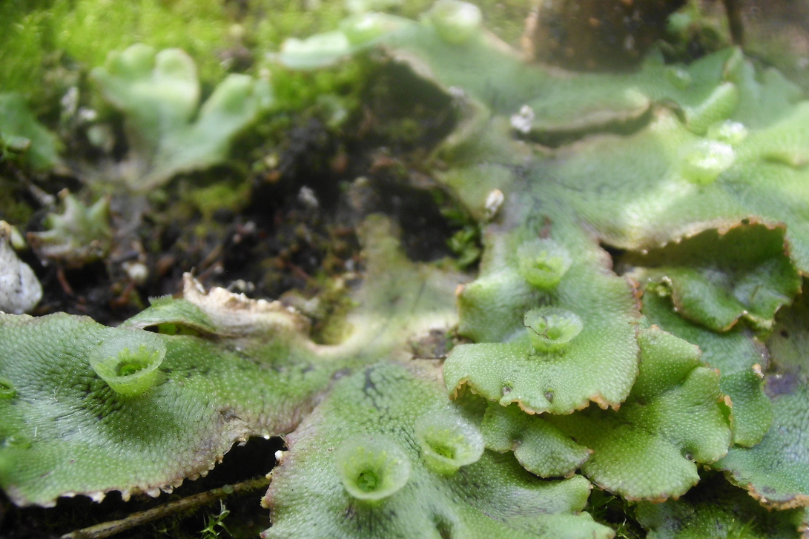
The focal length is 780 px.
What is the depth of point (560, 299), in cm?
6.6
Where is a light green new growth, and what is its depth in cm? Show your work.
Position in the image: (173, 110)
Endpoints: (93, 78), (244, 127)
Size in the image = sqrt((244 - 93)**2 + (127 - 78)**2) = 159 px
Real size ~ 1.7 cm
Depth = focal length * real size / size in the image = 780 * 1.7 / 159 = 8.3 cm
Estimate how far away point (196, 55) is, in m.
0.088
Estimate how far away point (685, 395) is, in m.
0.061
